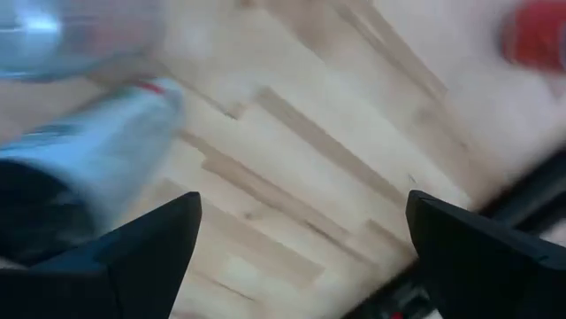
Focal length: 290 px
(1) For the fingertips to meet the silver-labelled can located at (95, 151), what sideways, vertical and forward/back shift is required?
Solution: Left 93 millimeters, then up 15 millimeters, then forward 23 millimeters.
